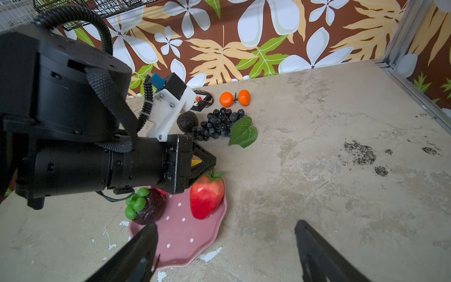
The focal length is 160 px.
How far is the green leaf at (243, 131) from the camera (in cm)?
37.9
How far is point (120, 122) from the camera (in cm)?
13.1
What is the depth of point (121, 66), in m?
0.135
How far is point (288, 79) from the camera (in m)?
0.525
